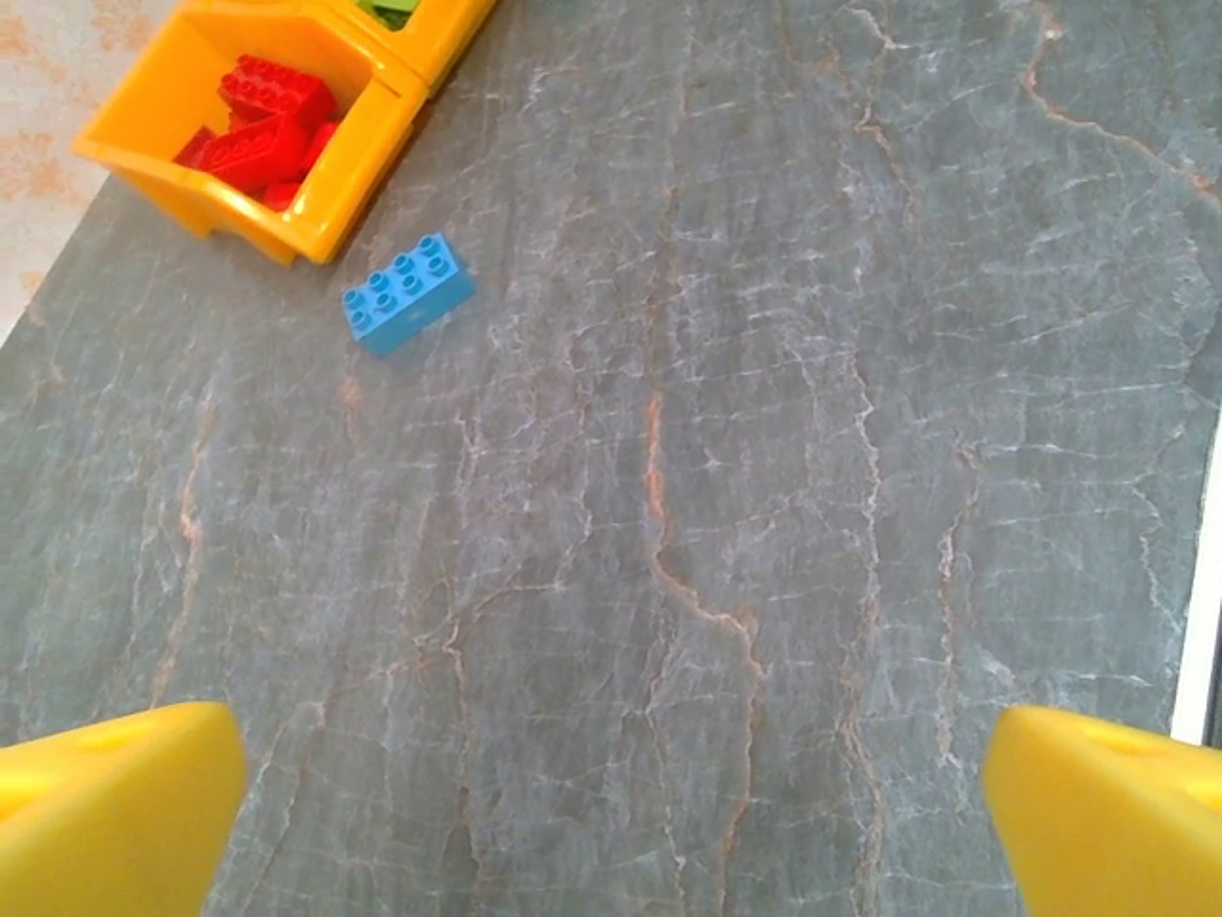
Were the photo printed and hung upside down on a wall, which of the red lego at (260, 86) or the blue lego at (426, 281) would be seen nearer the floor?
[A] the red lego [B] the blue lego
A
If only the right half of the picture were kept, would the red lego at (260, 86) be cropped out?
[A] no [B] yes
B
